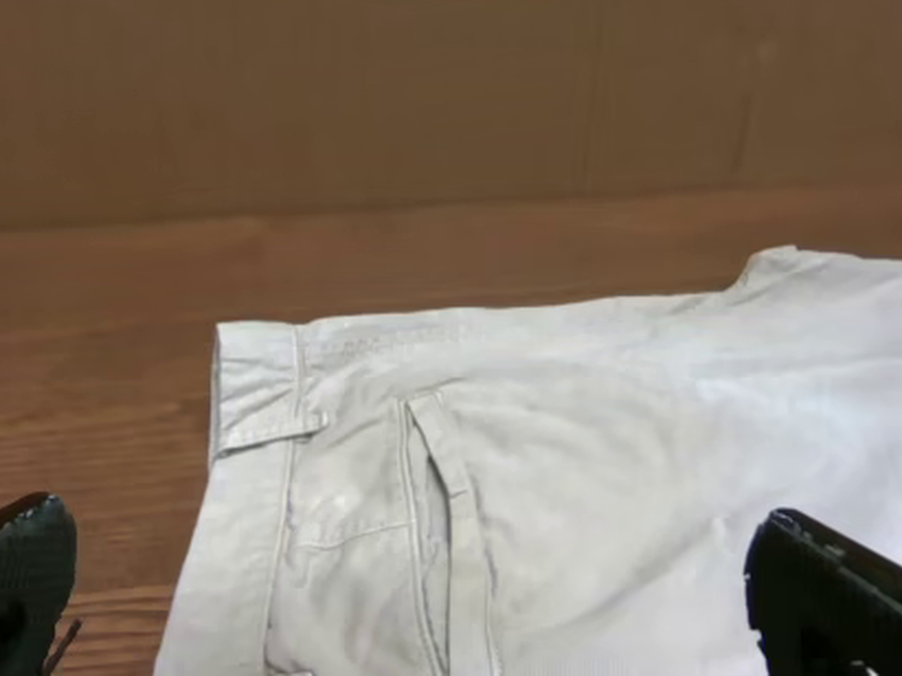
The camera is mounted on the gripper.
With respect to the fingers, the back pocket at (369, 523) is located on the left.
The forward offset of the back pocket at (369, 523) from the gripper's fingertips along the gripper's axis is 14.7 centimetres.
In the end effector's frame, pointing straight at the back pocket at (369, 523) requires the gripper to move down.
